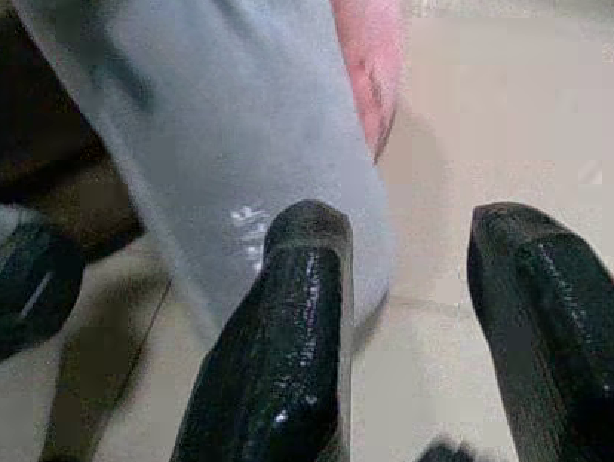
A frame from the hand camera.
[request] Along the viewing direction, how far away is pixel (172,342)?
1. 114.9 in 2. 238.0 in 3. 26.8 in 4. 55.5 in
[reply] 3. 26.8 in
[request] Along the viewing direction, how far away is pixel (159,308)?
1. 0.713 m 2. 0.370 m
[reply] 1. 0.713 m
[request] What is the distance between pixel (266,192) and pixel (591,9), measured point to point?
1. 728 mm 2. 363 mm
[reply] 1. 728 mm
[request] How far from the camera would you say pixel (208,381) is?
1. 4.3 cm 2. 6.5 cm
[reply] 2. 6.5 cm
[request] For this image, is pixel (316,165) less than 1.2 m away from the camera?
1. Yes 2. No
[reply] 1. Yes
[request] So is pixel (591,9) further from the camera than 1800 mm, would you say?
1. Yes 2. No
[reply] 2. No
